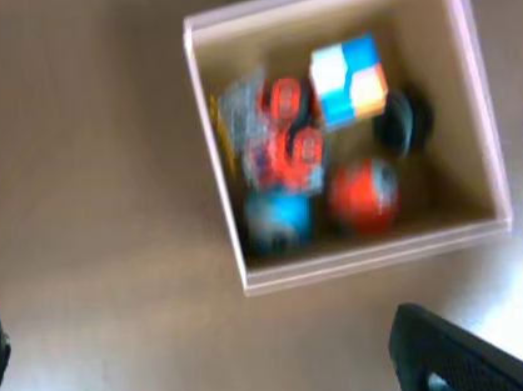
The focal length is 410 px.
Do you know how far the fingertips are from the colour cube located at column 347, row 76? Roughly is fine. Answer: 29 centimeters.
